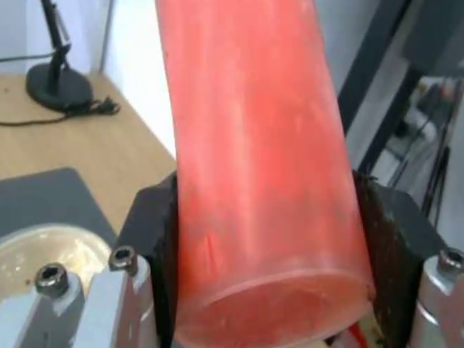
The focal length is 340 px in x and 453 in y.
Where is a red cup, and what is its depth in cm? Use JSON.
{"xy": [258, 147], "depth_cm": 10.2}
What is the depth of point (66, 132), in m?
0.752
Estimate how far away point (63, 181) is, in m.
0.659
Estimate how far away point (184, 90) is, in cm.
11.7
